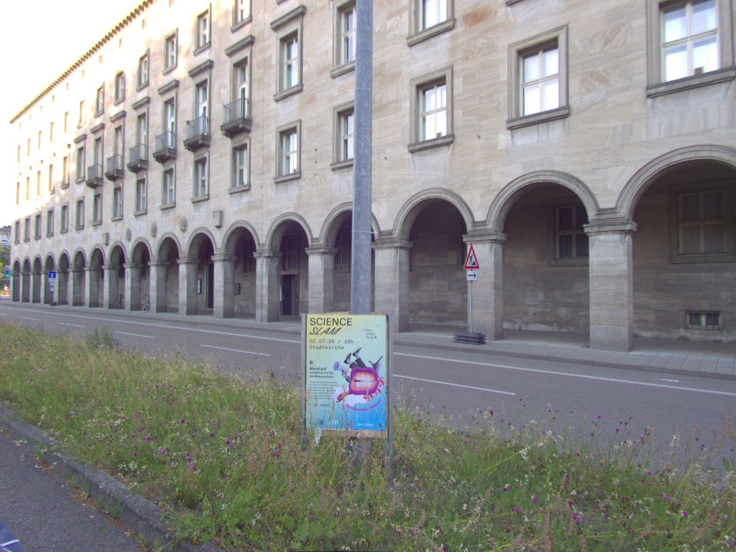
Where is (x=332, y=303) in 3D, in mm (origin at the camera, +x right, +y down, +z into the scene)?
(-1548, 1160, 19575)

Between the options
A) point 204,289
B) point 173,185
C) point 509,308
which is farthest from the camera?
point 204,289

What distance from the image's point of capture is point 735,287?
13967 millimetres

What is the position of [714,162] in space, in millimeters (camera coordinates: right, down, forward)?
(8551, -2737, 12012)

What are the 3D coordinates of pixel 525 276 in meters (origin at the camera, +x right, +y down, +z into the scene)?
(5.84, 0.01, 17.60)

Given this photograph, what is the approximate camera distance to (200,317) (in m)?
25.5

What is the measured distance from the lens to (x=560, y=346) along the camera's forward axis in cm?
1352

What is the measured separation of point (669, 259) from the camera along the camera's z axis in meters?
14.9

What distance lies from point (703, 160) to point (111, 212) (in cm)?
3392

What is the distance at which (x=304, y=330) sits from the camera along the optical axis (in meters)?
18.3

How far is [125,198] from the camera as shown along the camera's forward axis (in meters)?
31.1

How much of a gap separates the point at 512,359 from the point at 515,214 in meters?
7.61

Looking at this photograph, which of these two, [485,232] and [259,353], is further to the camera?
[485,232]

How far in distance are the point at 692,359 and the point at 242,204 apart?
61.7ft

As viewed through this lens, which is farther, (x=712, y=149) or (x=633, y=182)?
(x=633, y=182)

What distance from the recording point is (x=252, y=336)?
16.9m

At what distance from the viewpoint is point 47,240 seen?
135 feet

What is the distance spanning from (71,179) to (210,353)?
3545 centimetres

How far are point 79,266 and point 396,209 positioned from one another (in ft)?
107

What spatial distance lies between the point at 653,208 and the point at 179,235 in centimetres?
2315

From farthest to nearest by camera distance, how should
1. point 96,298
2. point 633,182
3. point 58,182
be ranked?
point 58,182, point 96,298, point 633,182

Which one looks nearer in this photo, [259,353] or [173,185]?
[259,353]

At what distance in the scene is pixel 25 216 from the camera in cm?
4566
